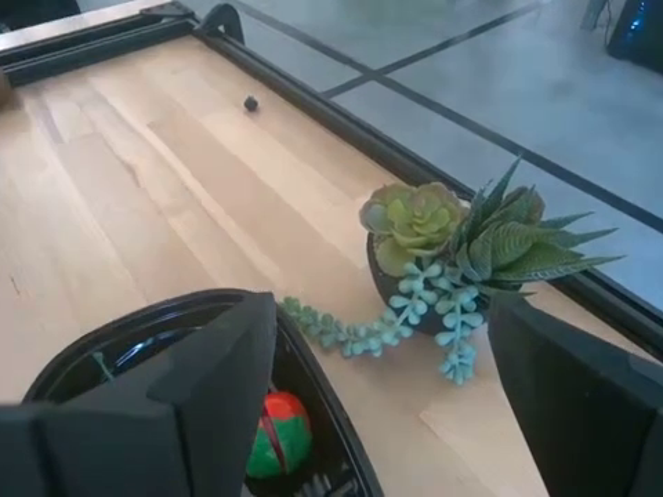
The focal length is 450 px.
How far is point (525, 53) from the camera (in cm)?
237.5
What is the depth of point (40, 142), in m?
0.476
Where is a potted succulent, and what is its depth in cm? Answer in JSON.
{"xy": [457, 253], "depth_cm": 24.9}
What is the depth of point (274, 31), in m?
2.671
